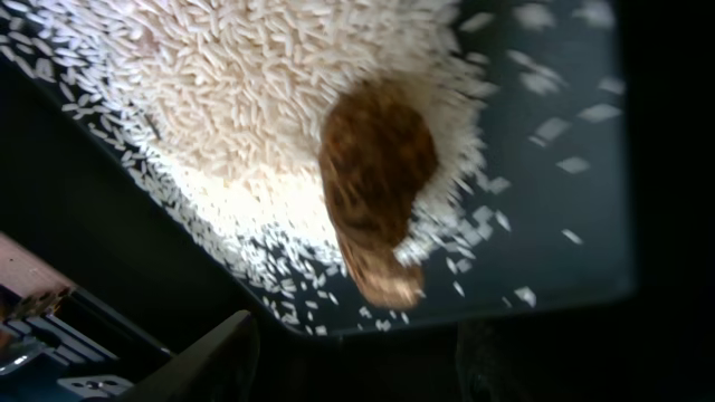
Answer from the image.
> Please estimate how far the surface at x=74, y=160 lies from the surface at x=458, y=303.
a. 0.168 m b. 0.084 m
a
> Which has the larger distance to the camera, the surface at x=169, y=152 or the surface at x=381, y=89?
a. the surface at x=169, y=152 b. the surface at x=381, y=89
a
> how far the surface at x=116, y=242 from the surface at x=169, y=152
a. 0.023 m b. 0.006 m c. 0.044 m d. 0.012 m
c
> Distance of the surface at x=632, y=98 from the lens?
a. 0.057 m b. 0.095 m
b
> what depth is the surface at x=458, y=303 at
a. 0.164 m b. 0.044 m c. 0.318 m d. 0.085 m
a
> Please tell me the depth of the surface at x=125, y=273 as seen from the camera.
a. 0.215 m b. 0.140 m
b
> From this vantage point, how far off is the surface at x=74, y=160?
a. 0.136 m b. 0.217 m
a
